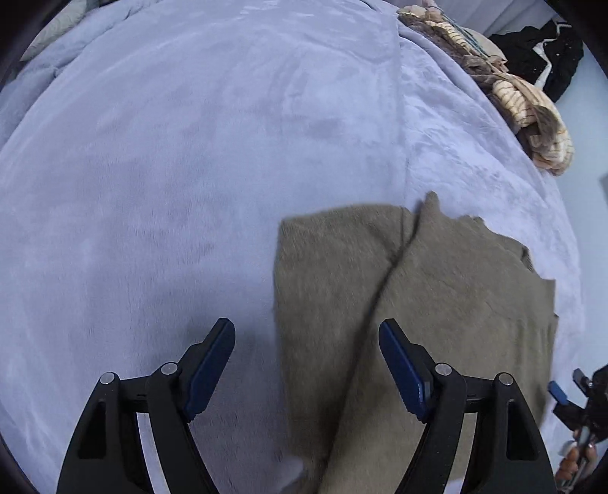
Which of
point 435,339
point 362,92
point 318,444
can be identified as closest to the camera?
point 318,444

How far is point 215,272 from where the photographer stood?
0.448 feet

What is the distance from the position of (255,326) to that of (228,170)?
0.353ft

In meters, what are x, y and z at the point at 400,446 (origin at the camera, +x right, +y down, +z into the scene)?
(0.075, 0.149, 0.126)

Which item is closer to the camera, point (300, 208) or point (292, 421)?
point (292, 421)

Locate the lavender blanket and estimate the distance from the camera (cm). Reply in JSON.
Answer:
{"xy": [190, 151], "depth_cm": 14.5}

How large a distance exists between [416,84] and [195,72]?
1.019ft

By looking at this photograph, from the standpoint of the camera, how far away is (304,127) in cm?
17.8

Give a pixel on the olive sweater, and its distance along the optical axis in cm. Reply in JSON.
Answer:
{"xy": [437, 303], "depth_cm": 16.4}

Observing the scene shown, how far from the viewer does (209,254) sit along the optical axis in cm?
13.8

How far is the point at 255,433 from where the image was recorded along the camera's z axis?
0.382 ft

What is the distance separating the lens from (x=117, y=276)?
0.378 ft

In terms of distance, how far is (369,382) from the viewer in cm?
13.5

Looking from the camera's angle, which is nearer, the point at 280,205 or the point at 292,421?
the point at 292,421

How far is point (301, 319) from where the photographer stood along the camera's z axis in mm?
144

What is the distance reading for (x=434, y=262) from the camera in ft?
0.581

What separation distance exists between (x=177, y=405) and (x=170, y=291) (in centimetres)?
8.7

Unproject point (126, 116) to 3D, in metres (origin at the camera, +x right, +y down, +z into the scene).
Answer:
(-0.157, -0.123, 0.132)

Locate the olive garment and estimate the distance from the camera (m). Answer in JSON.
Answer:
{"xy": [437, 323], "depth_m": 0.158}

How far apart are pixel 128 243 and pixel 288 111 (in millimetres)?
166
